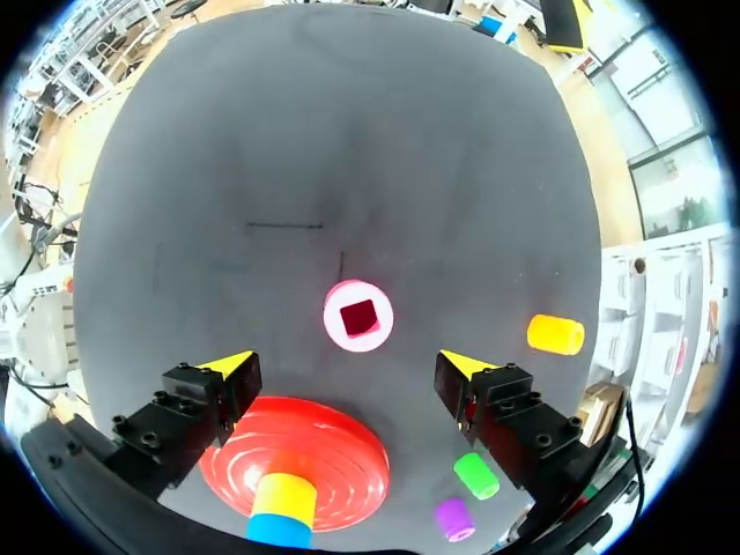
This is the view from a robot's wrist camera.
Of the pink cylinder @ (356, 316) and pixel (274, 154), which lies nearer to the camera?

Looks like the pink cylinder @ (356, 316).

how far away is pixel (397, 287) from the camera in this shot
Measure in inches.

Depth: 6.8 in.

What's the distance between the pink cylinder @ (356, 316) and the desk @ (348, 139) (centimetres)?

~13.8 cm

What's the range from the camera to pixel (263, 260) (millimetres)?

About 168 mm from the camera.

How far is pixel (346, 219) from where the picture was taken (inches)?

Pixel (346, 219) sits about 6.8 in away.

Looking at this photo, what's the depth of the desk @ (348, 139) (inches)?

About 6.9 in.

